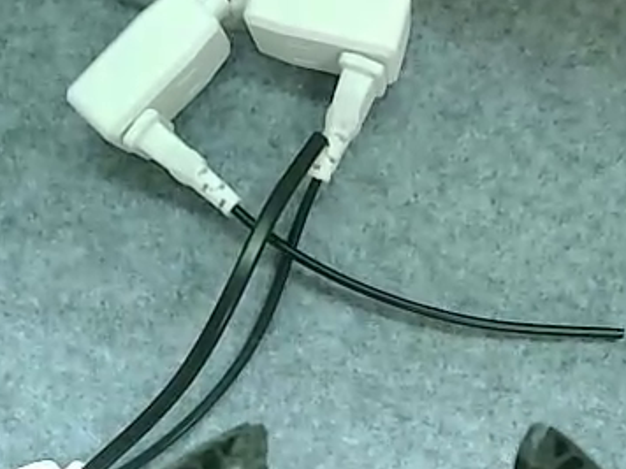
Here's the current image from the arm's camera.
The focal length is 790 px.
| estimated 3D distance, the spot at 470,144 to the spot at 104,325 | 5 in |
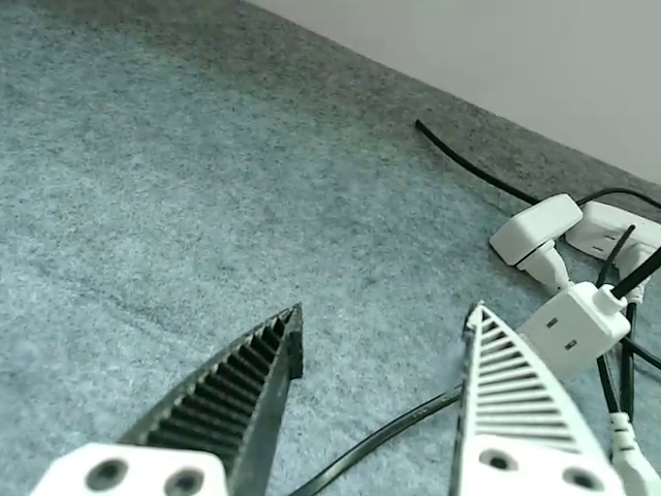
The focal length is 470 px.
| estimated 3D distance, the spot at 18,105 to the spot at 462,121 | 12 in |
